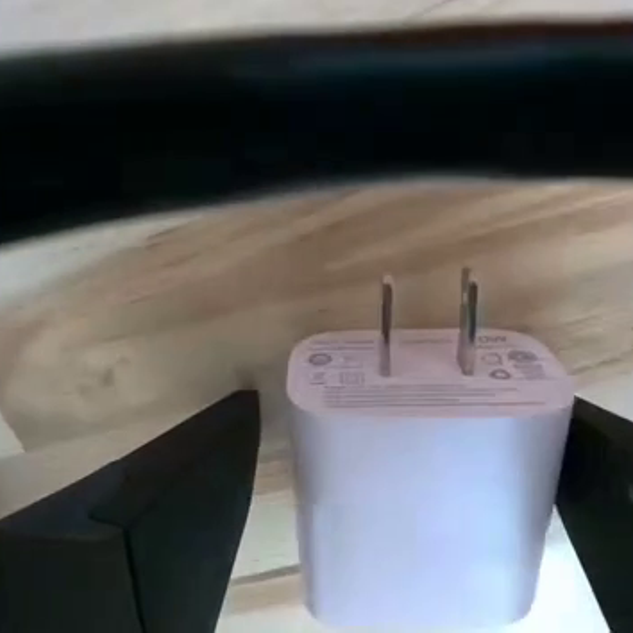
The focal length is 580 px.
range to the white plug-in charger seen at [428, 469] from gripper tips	0.026 m
